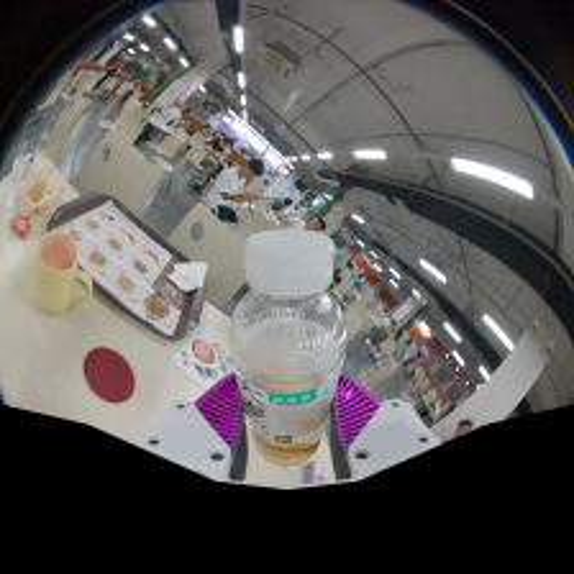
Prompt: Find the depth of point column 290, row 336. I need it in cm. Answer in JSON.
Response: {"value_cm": 9.0}

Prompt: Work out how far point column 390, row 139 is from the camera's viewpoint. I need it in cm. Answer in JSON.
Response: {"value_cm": 345.1}

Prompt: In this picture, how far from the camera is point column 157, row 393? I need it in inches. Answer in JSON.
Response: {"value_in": 11.0}

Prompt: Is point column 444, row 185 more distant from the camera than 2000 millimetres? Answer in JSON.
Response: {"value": true}

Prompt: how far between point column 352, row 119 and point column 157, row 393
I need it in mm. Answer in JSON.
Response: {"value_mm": 5500}

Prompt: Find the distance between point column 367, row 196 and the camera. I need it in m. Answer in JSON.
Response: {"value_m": 6.697}

